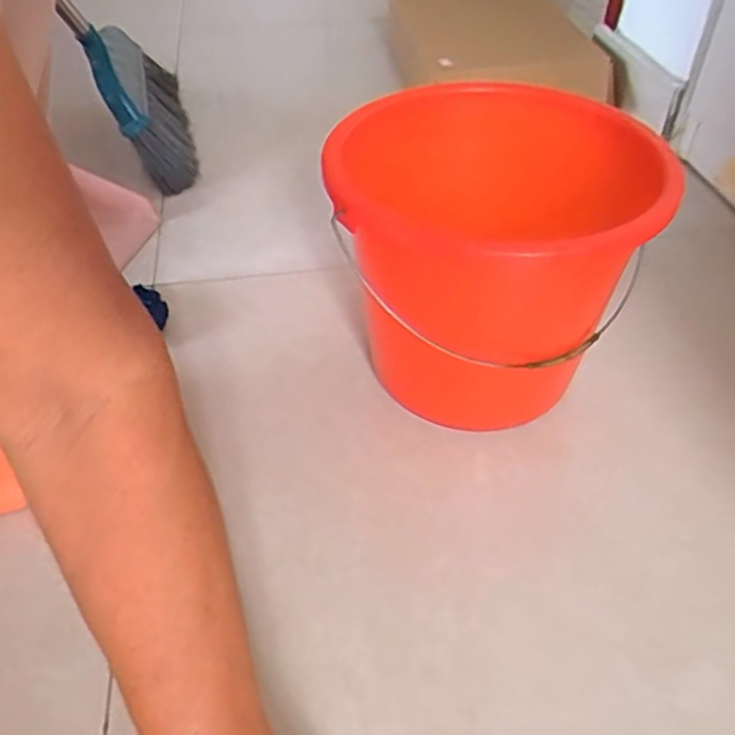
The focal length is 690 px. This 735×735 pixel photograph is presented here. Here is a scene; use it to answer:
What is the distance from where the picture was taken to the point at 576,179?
0.585 meters

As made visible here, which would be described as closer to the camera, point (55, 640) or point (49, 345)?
point (49, 345)

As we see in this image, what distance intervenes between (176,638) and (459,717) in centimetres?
21.2

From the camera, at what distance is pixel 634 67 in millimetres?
943

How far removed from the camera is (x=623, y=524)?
524 mm

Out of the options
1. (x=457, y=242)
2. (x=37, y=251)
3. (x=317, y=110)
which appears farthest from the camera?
(x=317, y=110)

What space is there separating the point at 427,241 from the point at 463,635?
25.9 centimetres

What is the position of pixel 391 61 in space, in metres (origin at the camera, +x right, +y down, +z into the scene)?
(0.045, -0.571, 1.279)

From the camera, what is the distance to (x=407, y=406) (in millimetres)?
602

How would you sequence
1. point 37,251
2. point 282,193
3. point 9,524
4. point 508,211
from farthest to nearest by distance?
point 282,193 → point 508,211 → point 9,524 → point 37,251

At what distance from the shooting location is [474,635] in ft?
1.489

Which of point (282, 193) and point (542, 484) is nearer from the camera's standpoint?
point (542, 484)

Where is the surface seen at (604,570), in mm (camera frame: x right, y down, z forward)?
(171, 147, 495)

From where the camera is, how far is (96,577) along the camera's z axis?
0.927 ft

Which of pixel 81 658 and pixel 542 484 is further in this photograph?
pixel 542 484

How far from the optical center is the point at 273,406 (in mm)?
619

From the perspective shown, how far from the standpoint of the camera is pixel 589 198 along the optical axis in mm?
584

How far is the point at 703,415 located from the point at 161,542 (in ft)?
1.650

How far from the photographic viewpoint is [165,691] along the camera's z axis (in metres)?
0.293

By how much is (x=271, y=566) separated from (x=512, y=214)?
0.378m

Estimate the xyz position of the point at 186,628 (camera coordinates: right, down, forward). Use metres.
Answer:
(-0.077, 0.111, 0.293)

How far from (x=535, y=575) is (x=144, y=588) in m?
0.301

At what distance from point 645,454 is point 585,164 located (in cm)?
24.7
